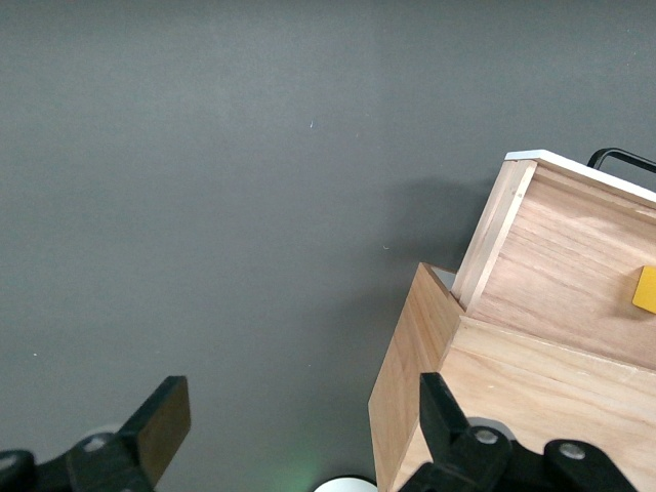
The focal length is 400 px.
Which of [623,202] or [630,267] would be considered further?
[630,267]

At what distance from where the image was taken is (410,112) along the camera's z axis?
0.543 m

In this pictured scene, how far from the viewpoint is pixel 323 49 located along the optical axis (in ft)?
1.722

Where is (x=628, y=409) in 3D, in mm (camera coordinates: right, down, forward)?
(310, 166, 410)

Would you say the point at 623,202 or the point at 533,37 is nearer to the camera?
the point at 623,202

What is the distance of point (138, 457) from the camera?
0.374ft

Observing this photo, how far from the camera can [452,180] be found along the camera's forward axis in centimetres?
56.6

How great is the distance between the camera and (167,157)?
56.5cm

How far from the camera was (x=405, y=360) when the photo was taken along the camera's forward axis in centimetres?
52.6

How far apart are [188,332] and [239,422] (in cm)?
18.4

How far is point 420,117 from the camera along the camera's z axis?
0.545m

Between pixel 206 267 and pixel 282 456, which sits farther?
pixel 282 456

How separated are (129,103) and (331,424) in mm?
589

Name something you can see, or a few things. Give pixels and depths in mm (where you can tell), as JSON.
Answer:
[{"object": "drawer", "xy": [558, 271], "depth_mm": 469}, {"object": "block", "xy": [646, 288]}]

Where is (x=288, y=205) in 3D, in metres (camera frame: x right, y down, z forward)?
(-0.062, -0.065, 0.579)

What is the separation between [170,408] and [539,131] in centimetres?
57.9

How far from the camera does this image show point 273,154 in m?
0.561

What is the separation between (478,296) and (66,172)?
1.920 feet
